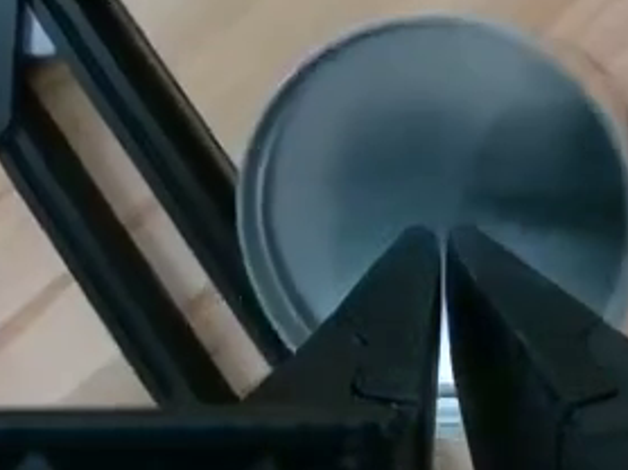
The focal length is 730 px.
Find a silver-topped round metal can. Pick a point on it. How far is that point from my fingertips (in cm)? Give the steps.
Where the fingertips would meet: at (442, 256), depth ≈ 11.0 cm
Silver-topped round metal can: at (437, 195), depth ≈ 12.5 cm
Forward = object depth − fingertip depth = 12.5 − 11.0 = 1.5 cm
Right of the fingertips ≈ 0.1 cm
Down from the fingertips ≈ -0.8 cm
Straight-line distance = √(forward² + right² + down²) = √(1.5² + 0.1² + (-0.8)²) = 1.7 cm
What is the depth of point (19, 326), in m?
0.334
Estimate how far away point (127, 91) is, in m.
0.283
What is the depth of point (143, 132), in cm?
28.5
